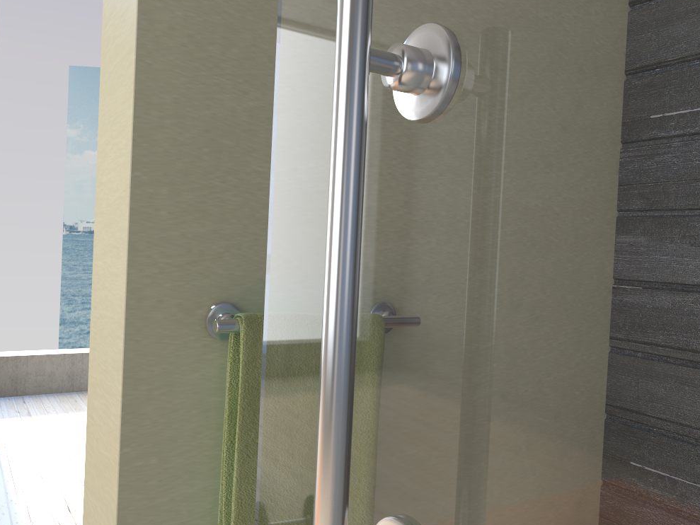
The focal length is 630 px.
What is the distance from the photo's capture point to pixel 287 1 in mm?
436

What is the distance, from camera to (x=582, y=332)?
22cm

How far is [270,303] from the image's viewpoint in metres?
0.44

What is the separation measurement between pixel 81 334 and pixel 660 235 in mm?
35637

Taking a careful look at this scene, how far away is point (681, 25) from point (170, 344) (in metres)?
0.64

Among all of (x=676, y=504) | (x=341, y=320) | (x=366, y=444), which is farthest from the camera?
(x=366, y=444)

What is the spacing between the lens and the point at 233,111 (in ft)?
2.49

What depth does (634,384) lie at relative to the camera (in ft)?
0.68

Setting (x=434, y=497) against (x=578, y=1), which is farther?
(x=434, y=497)

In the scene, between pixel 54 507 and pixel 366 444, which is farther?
pixel 54 507

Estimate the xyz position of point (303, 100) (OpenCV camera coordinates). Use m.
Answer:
(-0.03, -0.11, 0.41)

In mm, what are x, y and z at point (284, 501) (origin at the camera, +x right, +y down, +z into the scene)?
(-44, 159, 419)

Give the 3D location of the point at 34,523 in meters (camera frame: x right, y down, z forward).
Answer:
(-1.14, 0.94, 2.27)

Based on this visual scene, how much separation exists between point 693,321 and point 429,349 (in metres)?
0.13

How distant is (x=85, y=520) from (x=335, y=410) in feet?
2.42

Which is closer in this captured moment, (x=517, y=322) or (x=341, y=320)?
(x=517, y=322)

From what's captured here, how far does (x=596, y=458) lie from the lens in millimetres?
219

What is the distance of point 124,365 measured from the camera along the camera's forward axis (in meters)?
0.70

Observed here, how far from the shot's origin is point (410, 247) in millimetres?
311

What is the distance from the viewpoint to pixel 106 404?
2.52 ft

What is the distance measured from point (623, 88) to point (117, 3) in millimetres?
735

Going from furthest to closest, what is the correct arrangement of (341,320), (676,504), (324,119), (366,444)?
(324,119) > (366,444) > (341,320) > (676,504)

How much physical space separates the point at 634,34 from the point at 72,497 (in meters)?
2.79
